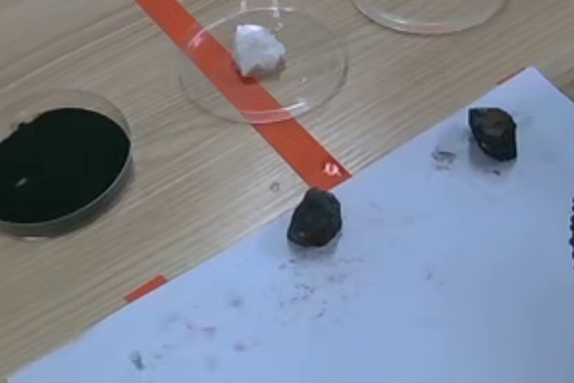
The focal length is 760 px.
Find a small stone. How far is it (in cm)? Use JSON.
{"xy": [316, 224], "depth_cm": 33.4}
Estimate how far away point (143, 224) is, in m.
0.365
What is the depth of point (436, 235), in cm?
34.0
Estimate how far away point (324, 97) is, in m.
0.401
